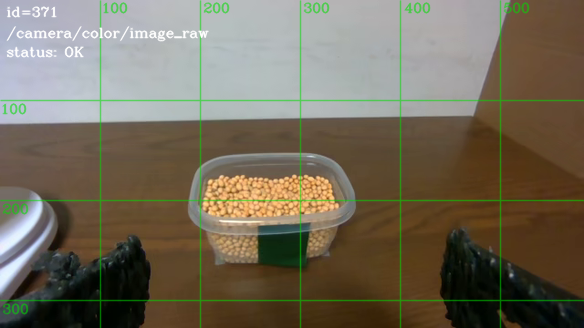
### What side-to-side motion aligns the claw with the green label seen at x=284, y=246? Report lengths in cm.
0.5 centimeters left

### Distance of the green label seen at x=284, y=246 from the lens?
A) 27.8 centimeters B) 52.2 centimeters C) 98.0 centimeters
A

